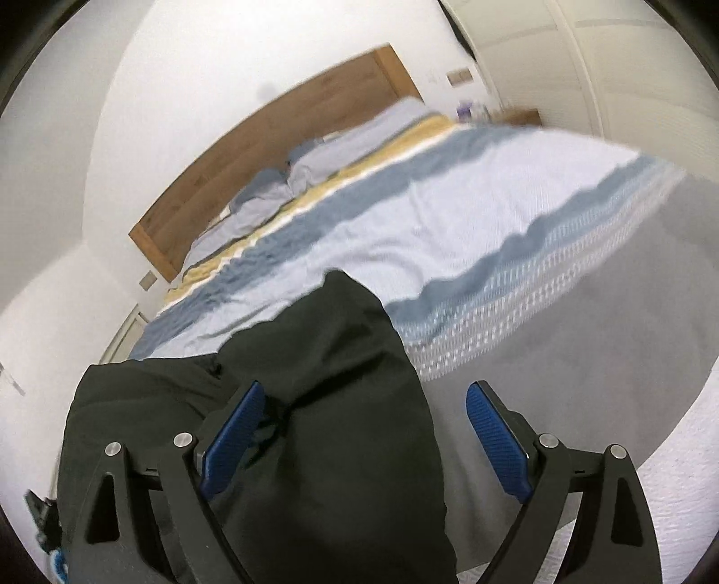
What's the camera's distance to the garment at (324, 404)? 124 mm
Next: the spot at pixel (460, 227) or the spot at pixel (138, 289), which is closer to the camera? the spot at pixel (460, 227)
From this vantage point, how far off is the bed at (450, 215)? 375 mm
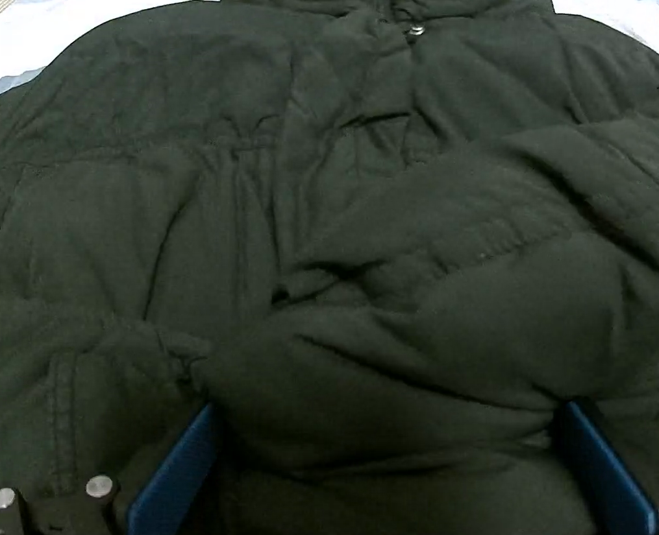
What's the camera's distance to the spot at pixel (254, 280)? 126 mm
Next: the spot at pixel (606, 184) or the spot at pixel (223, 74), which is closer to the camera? the spot at pixel (606, 184)
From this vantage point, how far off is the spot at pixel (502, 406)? 82 mm
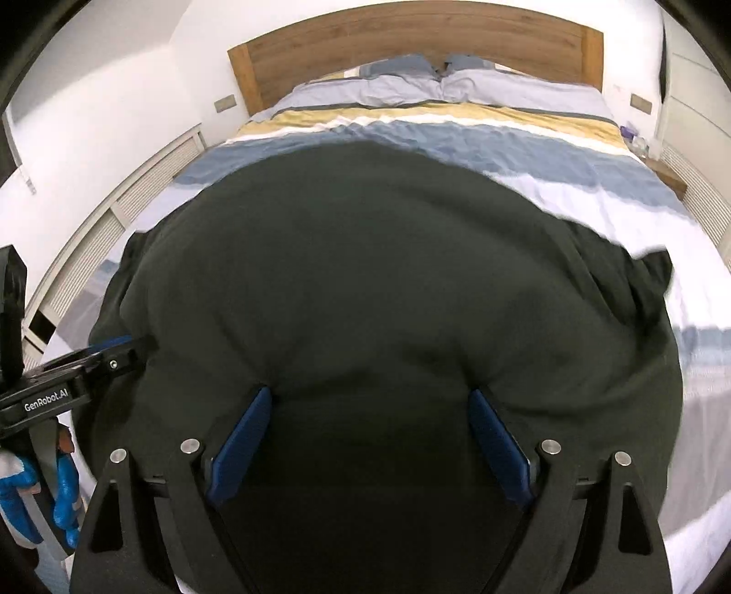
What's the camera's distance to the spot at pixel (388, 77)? 805 mm
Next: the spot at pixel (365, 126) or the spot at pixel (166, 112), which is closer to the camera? the spot at pixel (365, 126)
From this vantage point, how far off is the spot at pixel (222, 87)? 1079 mm
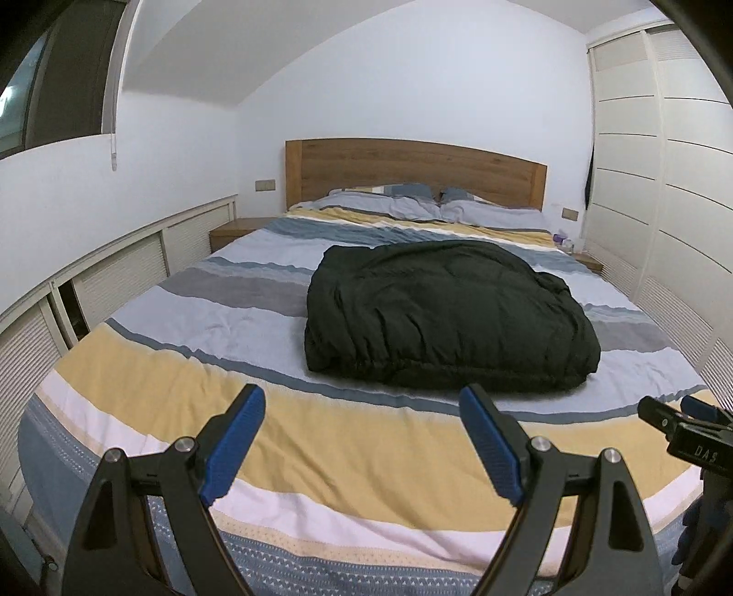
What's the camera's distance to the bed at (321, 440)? 324 mm
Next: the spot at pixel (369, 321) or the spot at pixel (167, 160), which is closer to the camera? the spot at pixel (369, 321)
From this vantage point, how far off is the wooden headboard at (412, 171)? 1667 mm
